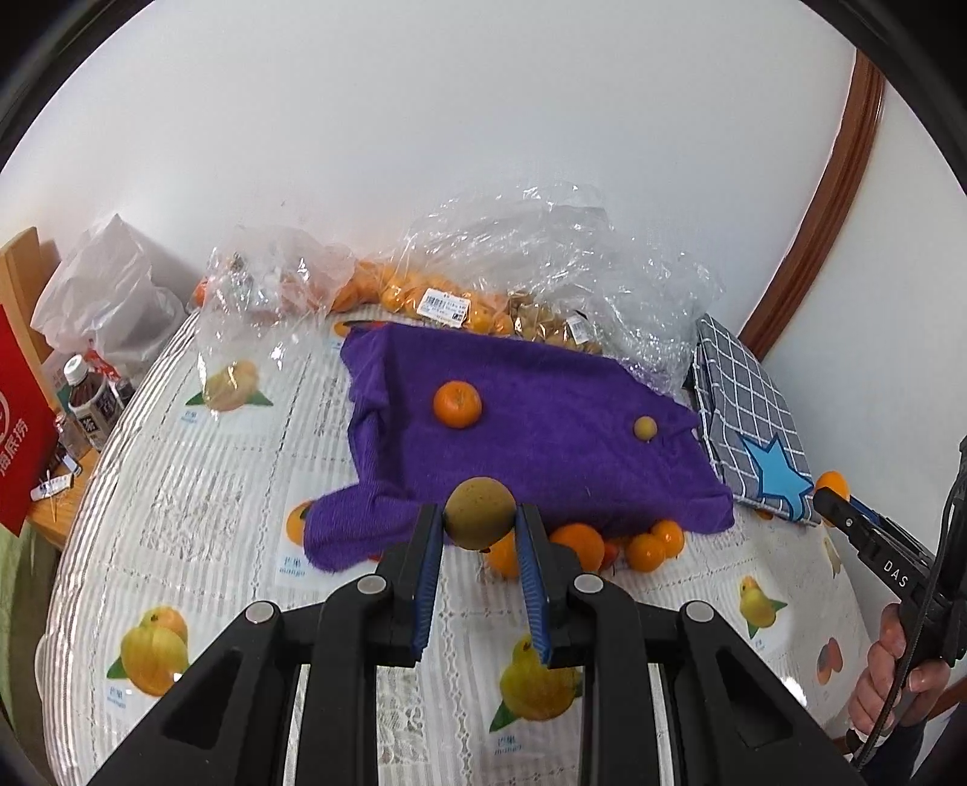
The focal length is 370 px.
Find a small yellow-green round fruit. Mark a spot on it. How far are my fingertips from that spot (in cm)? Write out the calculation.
Where the fingertips would meet: pixel (476, 517), depth ≈ 13.1 cm
Small yellow-green round fruit: pixel (478, 514), depth ≈ 11.9 cm
Ahead = object depth - fingertip depth = 11.9 - 13.1 = -1.2 cm
Right of the fingertips ≈ 0.0 cm
Down from the fingertips ≈ -0.4 cm
Distance = √(ahead² + right² + down²) = √((-1.2)² + 0.0² + (-0.4)²) = 1.3 cm
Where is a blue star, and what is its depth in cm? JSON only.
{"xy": [780, 481], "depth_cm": 37.2}
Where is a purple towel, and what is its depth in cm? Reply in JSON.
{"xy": [552, 435], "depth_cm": 35.0}
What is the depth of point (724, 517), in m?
0.31
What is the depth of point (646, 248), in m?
0.34
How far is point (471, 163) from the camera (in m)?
0.40
